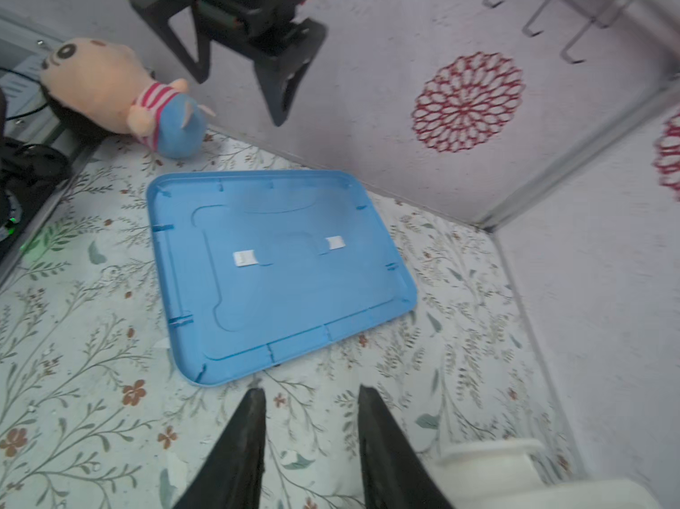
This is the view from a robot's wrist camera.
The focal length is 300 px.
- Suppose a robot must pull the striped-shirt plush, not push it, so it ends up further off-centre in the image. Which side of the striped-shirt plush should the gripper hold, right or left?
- left
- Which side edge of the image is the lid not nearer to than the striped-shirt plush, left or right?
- left
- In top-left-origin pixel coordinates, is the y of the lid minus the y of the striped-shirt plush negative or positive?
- positive
